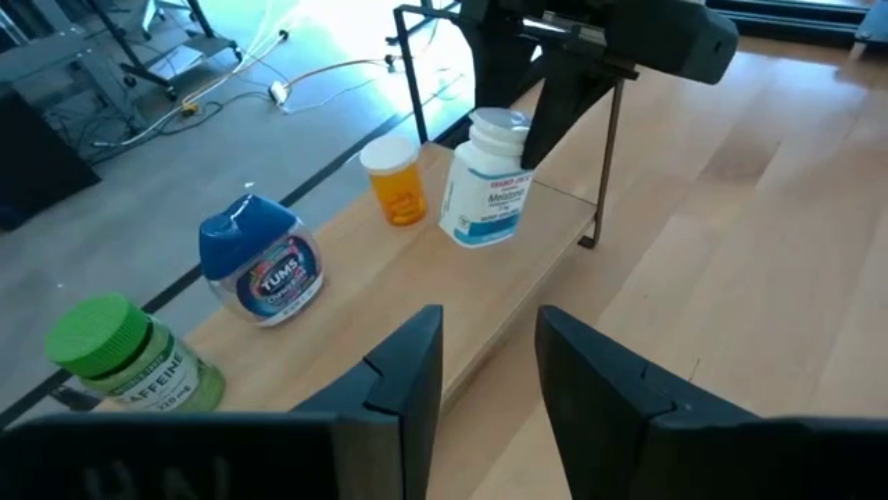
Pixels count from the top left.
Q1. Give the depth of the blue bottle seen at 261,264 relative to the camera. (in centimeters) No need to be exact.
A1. 27 cm.

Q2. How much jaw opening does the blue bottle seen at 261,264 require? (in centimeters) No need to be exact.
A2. 7 cm.

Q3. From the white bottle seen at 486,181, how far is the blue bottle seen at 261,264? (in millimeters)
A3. 146 mm.

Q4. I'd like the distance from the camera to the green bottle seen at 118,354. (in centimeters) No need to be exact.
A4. 22 cm.

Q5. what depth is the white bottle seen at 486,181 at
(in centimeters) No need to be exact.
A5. 27 cm.

